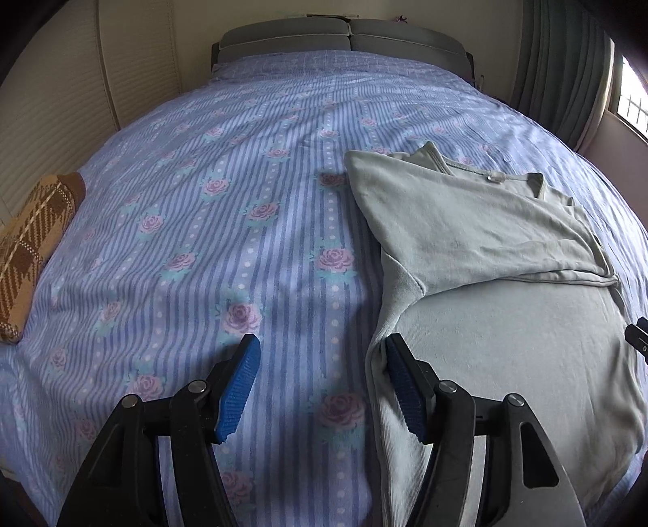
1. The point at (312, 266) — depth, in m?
0.147 metres
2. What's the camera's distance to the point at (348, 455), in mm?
90 millimetres
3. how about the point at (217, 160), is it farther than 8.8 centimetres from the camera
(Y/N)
Y
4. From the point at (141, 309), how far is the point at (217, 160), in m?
0.166 metres
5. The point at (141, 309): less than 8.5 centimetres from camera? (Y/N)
N
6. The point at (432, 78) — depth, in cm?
86.0 centimetres
